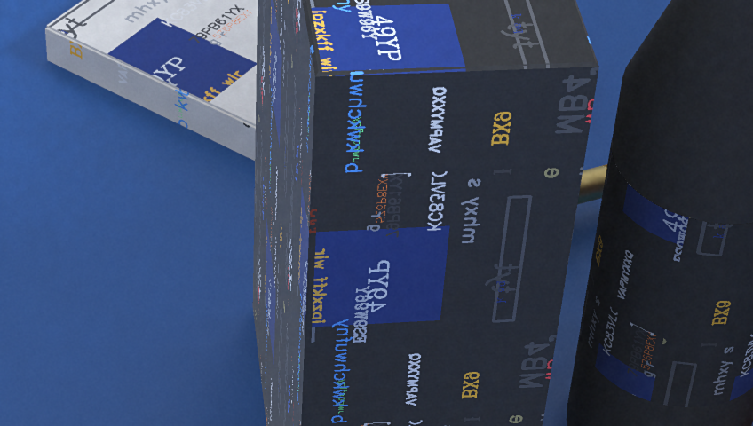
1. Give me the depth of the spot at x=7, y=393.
Close to 647 millimeters.
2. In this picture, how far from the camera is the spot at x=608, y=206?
581 millimeters from the camera.
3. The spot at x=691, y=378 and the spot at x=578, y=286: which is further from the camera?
The spot at x=578, y=286 is further away.
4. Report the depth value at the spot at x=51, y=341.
Its depth is about 666 millimeters.
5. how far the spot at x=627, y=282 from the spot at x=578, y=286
About 118 millimeters apart.
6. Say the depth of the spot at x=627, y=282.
The depth is 583 millimeters.
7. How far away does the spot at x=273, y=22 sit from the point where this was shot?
It's about 542 millimeters away.
